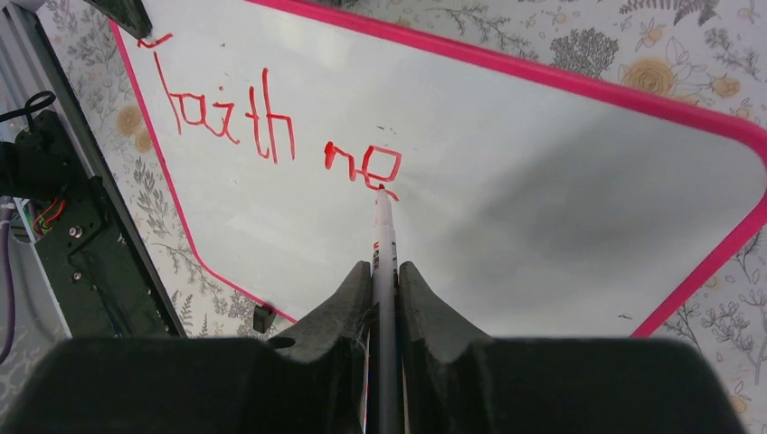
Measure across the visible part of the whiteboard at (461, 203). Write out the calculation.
Physical size ≈ 34.7 cm
Edges: (147, 120), (713, 271)
Size in pixels = sqrt((713 - 147)^2 + (271 - 120)^2) = 586 px
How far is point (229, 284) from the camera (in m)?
0.394
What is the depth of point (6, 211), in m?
0.525
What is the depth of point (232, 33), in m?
0.205
